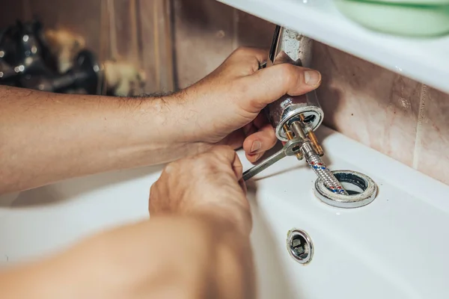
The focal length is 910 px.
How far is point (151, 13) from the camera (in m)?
1.097
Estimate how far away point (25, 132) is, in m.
0.879
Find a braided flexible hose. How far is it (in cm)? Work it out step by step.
Location: (322, 170)
Edges: (303, 145), (343, 194)
Size in the image = √((343 − 303)² + (194 − 145)²) = 63 px
True size ≈ 5.8 cm
Distance = focal length × true size ÷ size in the image = 910 × 5.8 ÷ 63 = 83.8 cm
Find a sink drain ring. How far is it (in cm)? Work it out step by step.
Location: (352, 197)
Edges: (315, 193), (376, 187)
Size in the image = √((376 − 315)² + (193 − 187)²) = 61 px
True size ≈ 5.6 cm
Distance = focal length × true size ÷ size in the image = 910 × 5.6 ÷ 61 = 83.5 cm
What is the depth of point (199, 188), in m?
0.815
